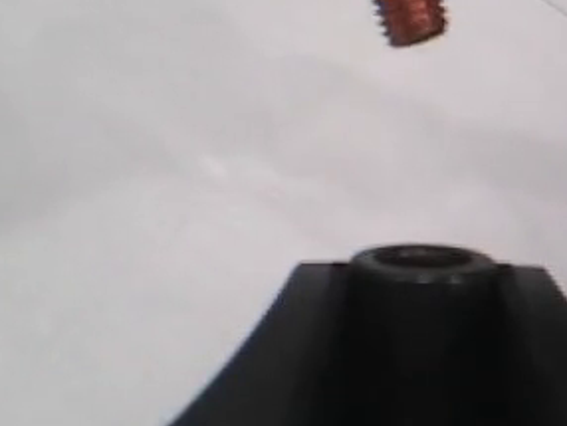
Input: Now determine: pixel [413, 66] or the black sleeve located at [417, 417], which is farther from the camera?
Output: pixel [413, 66]
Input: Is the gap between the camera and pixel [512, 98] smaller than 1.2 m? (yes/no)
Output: yes
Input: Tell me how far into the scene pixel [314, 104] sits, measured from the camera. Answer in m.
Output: roughly 0.545 m
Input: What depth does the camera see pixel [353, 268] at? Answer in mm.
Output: roughly 112 mm
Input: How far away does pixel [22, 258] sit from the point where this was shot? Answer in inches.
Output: roughly 16.6 in
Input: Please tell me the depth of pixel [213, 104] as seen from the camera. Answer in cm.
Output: roughly 51.7 cm
